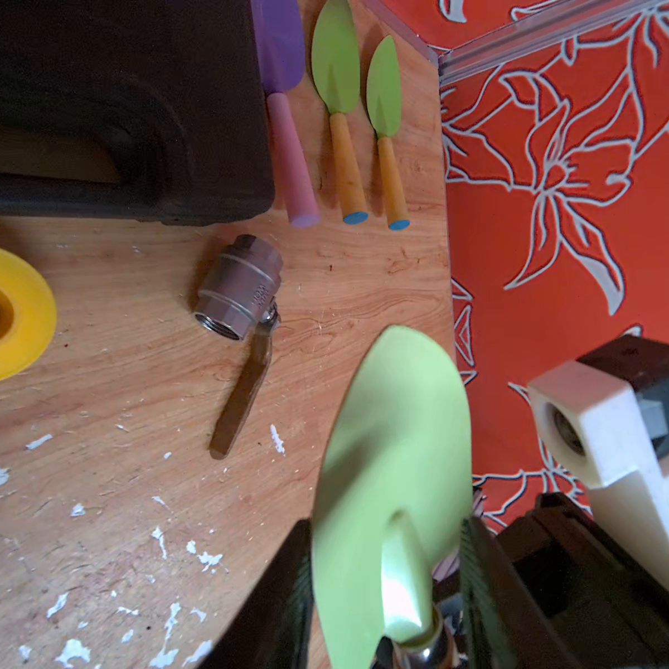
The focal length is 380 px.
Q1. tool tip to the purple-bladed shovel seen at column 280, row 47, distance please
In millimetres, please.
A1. About 357 mm

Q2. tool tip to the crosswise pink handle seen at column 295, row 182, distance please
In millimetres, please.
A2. About 272 mm

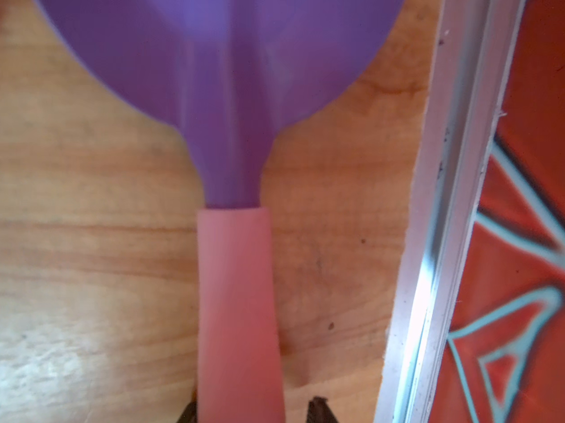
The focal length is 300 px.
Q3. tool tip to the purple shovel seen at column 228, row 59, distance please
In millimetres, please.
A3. About 93 mm

